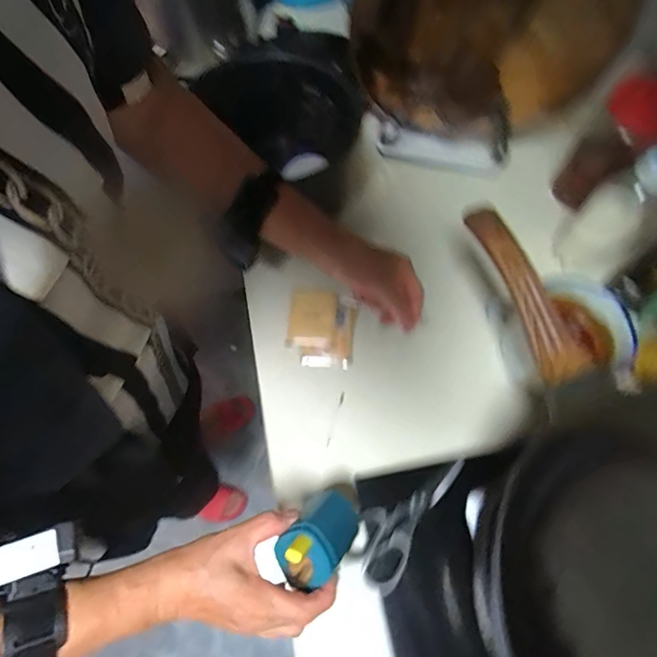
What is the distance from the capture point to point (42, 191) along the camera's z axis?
0.198 meters

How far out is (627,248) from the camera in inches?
22.39

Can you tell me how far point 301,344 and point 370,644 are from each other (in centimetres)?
34.0

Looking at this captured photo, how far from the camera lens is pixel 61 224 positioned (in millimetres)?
209

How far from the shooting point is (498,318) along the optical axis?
572mm

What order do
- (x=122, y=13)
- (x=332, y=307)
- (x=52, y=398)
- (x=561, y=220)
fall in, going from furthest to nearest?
(x=561, y=220) → (x=332, y=307) → (x=122, y=13) → (x=52, y=398)

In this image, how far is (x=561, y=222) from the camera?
64.2cm

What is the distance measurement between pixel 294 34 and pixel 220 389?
969 millimetres

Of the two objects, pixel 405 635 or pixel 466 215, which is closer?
pixel 466 215

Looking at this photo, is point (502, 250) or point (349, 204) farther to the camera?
point (349, 204)

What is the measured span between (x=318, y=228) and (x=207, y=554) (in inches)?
12.51

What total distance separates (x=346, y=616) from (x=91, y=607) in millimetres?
256

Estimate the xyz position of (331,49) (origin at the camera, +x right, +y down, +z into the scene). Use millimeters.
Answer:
(5, -556, 837)

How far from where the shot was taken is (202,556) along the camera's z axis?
0.337m

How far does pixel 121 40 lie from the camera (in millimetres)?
324

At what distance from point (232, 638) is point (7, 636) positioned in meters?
1.076

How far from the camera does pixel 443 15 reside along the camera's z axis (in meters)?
0.681

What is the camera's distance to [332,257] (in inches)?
17.49

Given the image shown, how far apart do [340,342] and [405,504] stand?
0.216m

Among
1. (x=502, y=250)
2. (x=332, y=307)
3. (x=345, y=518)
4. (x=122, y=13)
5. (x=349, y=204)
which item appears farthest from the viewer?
(x=349, y=204)

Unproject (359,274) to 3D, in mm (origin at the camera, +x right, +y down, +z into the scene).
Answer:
(33, -57, 441)

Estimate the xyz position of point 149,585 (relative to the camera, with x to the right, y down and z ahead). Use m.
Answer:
(-0.141, 0.202, 0.325)

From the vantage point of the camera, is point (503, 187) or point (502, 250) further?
point (503, 187)
